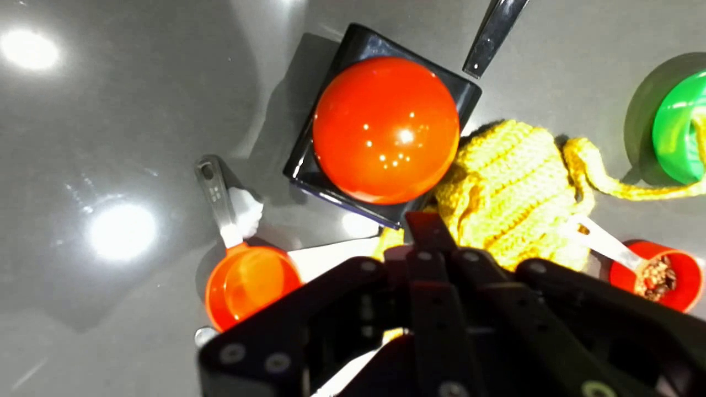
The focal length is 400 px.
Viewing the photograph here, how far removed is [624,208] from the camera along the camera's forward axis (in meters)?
0.368

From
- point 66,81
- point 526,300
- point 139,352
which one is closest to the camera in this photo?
point 526,300

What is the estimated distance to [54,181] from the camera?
324 mm

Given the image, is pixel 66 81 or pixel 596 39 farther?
pixel 596 39

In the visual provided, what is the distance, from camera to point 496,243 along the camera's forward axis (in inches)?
11.99

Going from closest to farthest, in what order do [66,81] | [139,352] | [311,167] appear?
1. [311,167]
2. [66,81]
3. [139,352]

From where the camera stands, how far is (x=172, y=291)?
0.350m

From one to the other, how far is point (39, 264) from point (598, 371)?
0.403m

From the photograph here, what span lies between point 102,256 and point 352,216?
21.2cm

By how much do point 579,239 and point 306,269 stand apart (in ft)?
0.751

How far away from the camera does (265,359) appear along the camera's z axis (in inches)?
3.33

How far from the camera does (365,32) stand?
9.63 inches

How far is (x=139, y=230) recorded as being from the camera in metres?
0.337

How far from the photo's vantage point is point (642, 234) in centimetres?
37.4

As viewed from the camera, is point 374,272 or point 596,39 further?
point 596,39

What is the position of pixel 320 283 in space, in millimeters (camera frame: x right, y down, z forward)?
(-9, 23, 111)

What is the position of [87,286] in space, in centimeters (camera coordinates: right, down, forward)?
(-22.6, 7.5, 34.3)

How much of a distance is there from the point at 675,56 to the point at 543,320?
0.373 meters

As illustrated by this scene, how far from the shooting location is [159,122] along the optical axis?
1.055 ft

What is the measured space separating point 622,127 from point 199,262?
38.4cm

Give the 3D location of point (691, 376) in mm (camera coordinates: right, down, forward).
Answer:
(72, 38, 87)

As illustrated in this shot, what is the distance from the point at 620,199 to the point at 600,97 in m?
0.094

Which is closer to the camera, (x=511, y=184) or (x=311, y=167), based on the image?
(x=311, y=167)
